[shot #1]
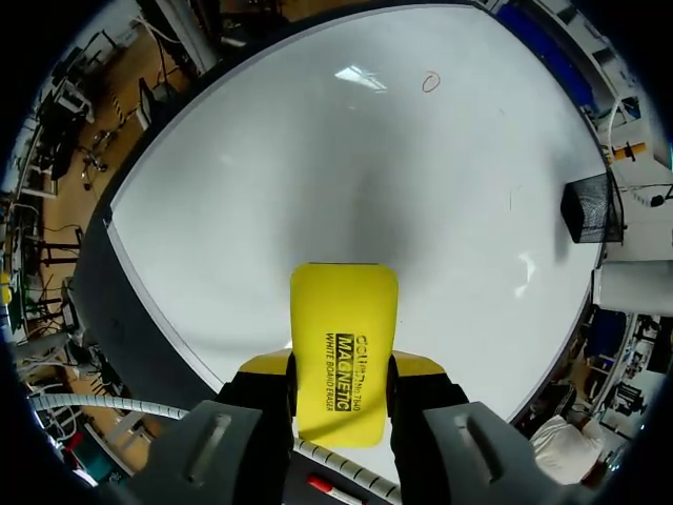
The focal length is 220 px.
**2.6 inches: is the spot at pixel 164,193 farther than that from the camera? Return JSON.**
{"value": true}

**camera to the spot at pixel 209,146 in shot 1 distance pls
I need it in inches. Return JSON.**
{"value_in": 6.2}

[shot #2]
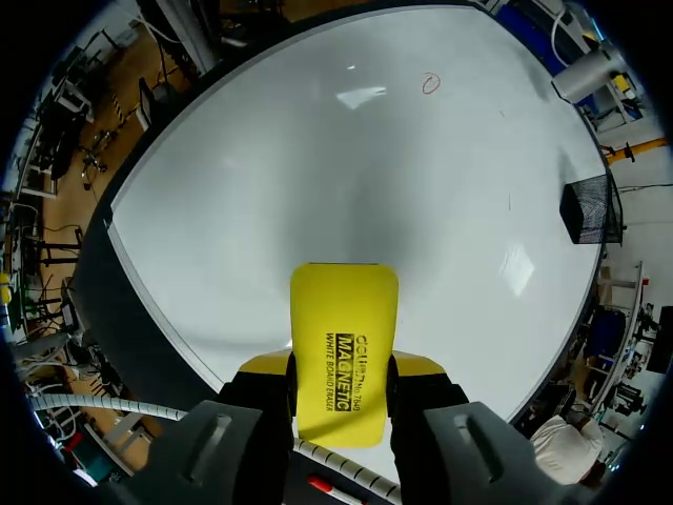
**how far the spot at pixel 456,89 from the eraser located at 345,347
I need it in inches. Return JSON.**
{"value_in": 11.1}

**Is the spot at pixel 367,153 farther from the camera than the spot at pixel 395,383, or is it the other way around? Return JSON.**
{"value": "spot at pixel 367,153"}

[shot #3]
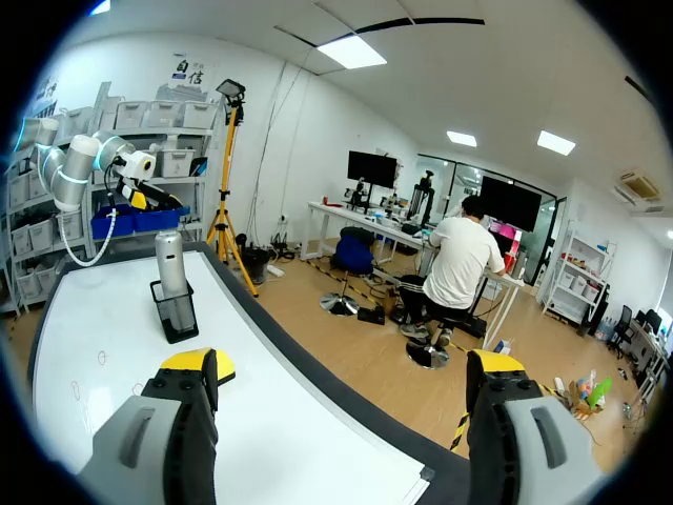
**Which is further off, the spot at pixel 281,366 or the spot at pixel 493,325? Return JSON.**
{"value": "spot at pixel 493,325"}

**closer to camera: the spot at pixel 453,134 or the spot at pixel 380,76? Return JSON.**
{"value": "spot at pixel 380,76"}

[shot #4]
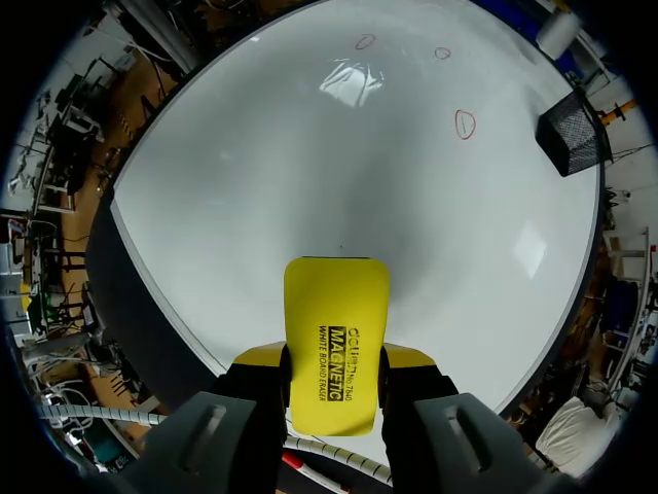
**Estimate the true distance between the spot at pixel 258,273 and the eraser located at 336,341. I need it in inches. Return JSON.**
{"value_in": 4.0}

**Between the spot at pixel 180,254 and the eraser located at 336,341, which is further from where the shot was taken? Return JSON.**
{"value": "spot at pixel 180,254"}

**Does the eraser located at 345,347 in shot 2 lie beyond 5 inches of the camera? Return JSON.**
{"value": false}

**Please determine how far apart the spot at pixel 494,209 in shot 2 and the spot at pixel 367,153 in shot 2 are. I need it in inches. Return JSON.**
{"value_in": 5.4}

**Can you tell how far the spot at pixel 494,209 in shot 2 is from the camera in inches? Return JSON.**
{"value_in": 7.1}

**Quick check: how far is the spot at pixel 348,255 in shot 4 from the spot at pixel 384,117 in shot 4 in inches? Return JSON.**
{"value_in": 5.0}

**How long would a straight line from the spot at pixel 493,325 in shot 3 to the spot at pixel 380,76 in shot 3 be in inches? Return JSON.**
{"value_in": 133.9}

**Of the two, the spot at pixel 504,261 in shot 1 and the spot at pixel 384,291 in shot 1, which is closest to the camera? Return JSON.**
{"value": "spot at pixel 384,291 in shot 1"}

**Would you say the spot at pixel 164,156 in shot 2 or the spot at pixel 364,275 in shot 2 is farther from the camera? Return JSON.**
{"value": "spot at pixel 164,156 in shot 2"}

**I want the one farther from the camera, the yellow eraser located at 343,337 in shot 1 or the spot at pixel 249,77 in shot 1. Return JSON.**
{"value": "spot at pixel 249,77 in shot 1"}

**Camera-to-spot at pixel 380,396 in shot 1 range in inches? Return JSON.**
{"value_in": 3.4}

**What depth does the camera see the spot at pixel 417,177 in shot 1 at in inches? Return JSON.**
{"value_in": 6.8}

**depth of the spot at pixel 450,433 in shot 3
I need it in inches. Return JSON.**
{"value_in": 33.6}

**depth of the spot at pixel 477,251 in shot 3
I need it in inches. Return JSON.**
{"value_in": 48.1}

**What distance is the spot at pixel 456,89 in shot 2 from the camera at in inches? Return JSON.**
{"value_in": 7.0}

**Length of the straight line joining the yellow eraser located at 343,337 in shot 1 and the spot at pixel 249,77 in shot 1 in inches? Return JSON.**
{"value_in": 9.9}

